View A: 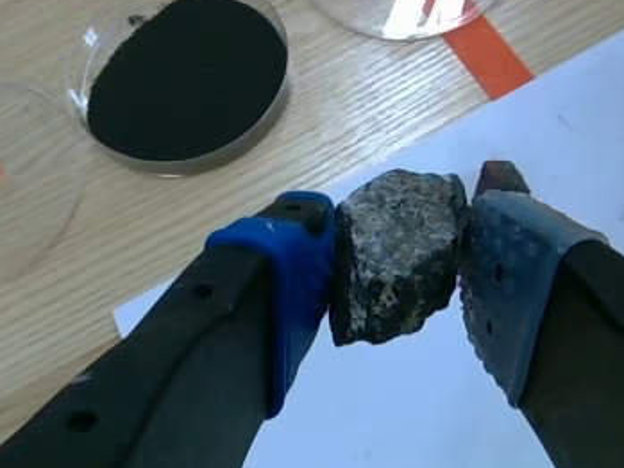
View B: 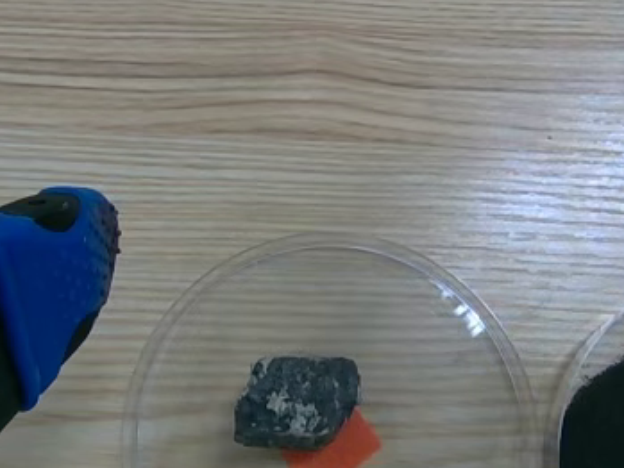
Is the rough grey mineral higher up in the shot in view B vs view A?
no
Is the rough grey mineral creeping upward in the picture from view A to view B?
no
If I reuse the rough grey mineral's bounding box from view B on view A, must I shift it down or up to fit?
up
